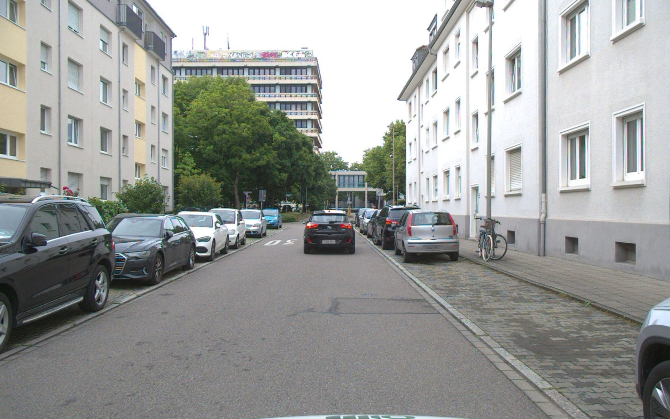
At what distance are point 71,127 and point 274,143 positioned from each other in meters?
34.7

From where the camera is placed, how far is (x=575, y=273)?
12.2m

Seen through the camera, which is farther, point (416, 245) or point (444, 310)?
point (416, 245)

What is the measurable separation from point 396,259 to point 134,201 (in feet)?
61.7

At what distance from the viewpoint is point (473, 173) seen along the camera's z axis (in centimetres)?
2475

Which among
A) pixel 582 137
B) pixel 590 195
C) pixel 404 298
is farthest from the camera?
pixel 582 137

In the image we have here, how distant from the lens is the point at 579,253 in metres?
14.4

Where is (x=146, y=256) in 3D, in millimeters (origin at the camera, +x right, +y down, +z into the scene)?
(-4063, 1013, 11816)

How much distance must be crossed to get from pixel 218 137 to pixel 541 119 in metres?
46.6

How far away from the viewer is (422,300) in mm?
9708

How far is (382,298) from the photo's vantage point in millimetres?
9932

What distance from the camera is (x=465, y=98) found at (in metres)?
25.4

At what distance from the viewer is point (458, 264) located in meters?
15.8

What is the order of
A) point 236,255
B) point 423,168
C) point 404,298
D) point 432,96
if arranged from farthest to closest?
point 423,168
point 432,96
point 236,255
point 404,298

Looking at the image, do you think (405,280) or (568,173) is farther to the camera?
(568,173)

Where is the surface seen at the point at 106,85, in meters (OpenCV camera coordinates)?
(-13.89, -6.82, 33.44)

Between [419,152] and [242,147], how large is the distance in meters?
27.8

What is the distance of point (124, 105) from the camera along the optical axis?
3634cm

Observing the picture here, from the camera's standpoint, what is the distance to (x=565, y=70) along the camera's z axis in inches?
597

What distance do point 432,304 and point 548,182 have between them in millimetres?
8421

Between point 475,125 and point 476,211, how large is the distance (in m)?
3.60

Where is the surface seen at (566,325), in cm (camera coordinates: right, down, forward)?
(299, 151, 747)

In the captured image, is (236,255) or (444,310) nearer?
(444,310)
